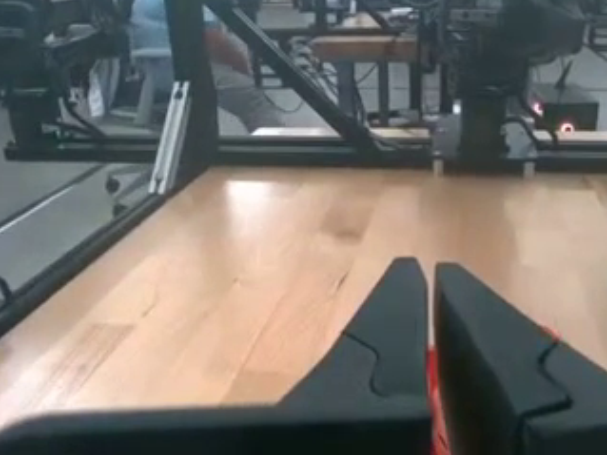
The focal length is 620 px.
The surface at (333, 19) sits 2.092 meters from the camera.
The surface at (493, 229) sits 0.574 meters from the camera.
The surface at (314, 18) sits 2.045 meters from the camera.
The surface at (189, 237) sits 0.612 meters from the camera.
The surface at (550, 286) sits 0.465 meters from the camera.
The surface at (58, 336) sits 0.466 meters from the camera.
